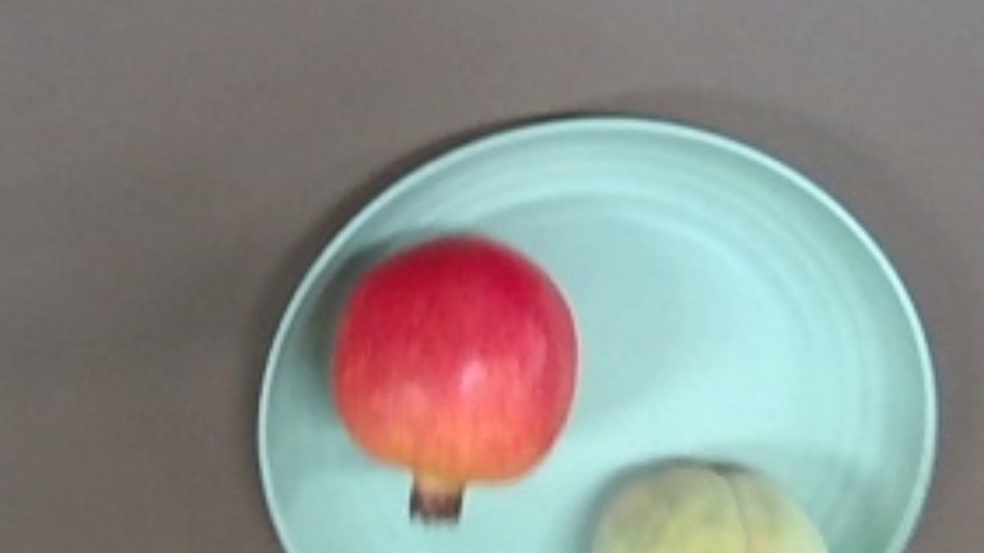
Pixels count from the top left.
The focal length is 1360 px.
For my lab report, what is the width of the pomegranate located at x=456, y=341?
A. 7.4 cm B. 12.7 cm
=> A
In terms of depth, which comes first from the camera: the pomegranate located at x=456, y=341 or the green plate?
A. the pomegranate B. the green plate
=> A
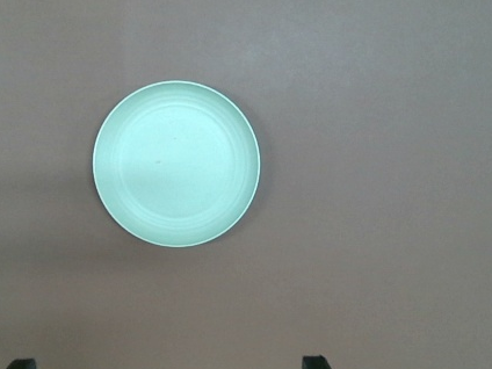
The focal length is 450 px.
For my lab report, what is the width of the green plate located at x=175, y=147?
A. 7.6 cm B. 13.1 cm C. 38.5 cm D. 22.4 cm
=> D
